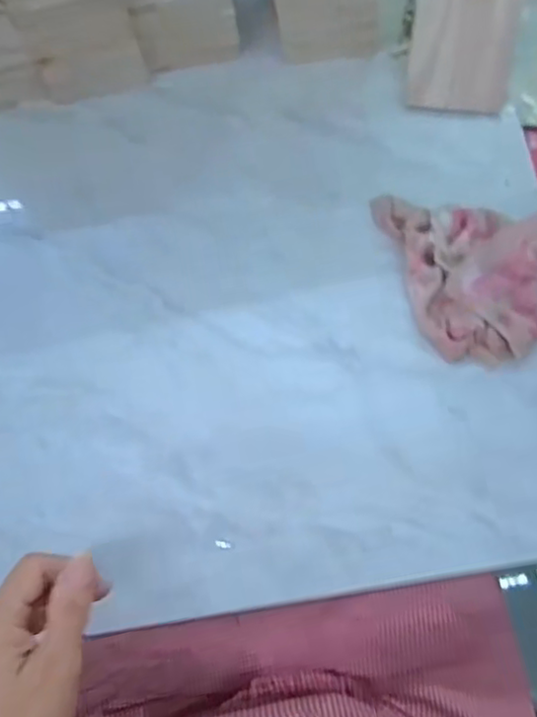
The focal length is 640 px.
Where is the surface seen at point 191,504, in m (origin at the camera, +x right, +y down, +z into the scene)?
(-0.057, 0.110, 0.480)

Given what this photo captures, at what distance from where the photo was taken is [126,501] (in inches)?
19.26

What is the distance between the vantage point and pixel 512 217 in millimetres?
534

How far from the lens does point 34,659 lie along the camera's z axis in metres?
0.345

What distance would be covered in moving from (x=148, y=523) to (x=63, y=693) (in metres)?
0.145

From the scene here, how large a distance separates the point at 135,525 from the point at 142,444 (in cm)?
6.3

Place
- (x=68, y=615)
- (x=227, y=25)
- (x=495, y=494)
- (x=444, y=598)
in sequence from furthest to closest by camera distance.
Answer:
(x=227, y=25), (x=444, y=598), (x=495, y=494), (x=68, y=615)

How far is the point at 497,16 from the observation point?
1.783 feet

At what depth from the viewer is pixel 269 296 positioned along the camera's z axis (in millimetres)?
535

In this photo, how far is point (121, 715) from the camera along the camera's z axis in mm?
544

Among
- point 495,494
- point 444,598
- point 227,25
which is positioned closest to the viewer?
point 495,494

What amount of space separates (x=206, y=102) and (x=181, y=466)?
336 mm

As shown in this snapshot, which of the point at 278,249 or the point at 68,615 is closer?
the point at 68,615

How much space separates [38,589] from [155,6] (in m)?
0.462

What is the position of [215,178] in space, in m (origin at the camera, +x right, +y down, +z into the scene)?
(-0.046, -0.159, 0.578)

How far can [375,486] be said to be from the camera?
472 millimetres

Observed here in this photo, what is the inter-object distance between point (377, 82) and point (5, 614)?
524mm

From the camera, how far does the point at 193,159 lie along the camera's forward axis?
1.923ft

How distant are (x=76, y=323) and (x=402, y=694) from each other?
1.317 ft

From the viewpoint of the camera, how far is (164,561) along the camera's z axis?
18.17 inches

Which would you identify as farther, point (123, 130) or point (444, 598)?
point (123, 130)

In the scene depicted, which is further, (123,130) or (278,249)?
(123,130)

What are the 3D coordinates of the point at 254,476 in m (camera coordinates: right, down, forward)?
(-0.010, 0.090, 0.483)
